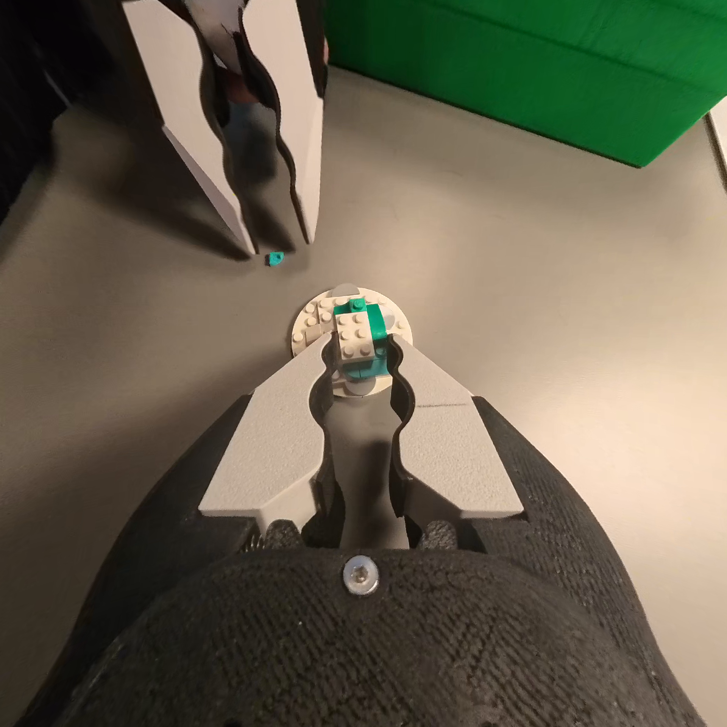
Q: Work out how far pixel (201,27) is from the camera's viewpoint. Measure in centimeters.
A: 14.7 centimeters.
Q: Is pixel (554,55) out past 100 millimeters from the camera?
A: yes
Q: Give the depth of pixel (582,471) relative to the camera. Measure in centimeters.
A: Roughly 14.9 centimeters from the viewpoint.
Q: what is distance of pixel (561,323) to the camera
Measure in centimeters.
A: Around 17.8 centimeters.
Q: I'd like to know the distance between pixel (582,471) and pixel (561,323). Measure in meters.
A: That's roughly 0.081 meters.
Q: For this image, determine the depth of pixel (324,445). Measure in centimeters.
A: 7.9 centimeters from the camera.
